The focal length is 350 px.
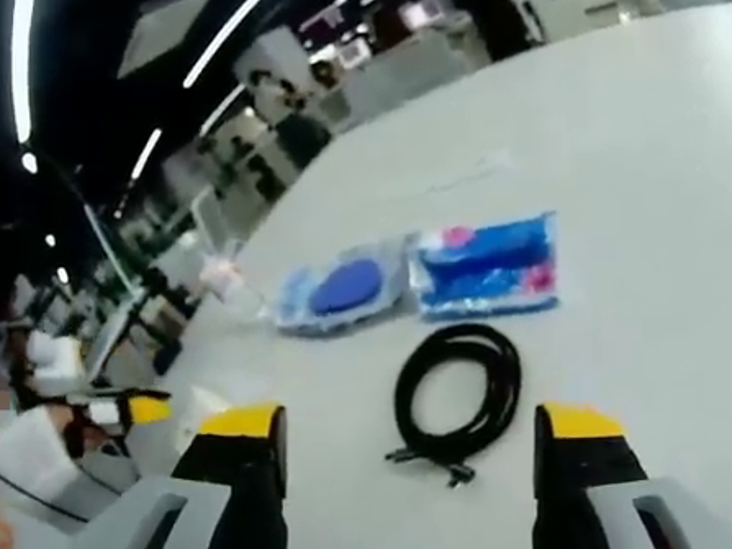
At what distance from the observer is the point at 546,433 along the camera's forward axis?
3.11 inches

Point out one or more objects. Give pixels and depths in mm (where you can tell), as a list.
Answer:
- disc packet [343,290]: 415 mm
- black cable [459,387]
- blue packet [490,263]: 283 mm

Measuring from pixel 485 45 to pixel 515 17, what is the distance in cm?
34.5

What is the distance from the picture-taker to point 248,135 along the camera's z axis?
445.3 cm

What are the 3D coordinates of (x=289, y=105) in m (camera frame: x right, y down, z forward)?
(-0.881, -1.823, 3.418)

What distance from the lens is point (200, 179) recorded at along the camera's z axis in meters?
4.66

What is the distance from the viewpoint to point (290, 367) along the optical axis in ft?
1.28

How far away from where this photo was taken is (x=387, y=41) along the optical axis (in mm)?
2125

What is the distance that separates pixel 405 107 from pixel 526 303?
0.88m

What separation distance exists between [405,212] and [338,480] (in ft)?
1.17

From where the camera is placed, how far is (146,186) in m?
4.31

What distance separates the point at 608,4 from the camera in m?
2.21

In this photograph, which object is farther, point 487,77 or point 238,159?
point 238,159

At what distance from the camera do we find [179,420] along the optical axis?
477mm

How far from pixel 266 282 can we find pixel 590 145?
1.851ft

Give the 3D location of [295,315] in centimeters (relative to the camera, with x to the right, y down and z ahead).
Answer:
(-9.2, 5.3, 44.3)

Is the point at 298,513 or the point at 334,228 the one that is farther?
the point at 334,228

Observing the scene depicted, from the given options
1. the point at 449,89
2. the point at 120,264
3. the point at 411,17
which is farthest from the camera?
the point at 411,17
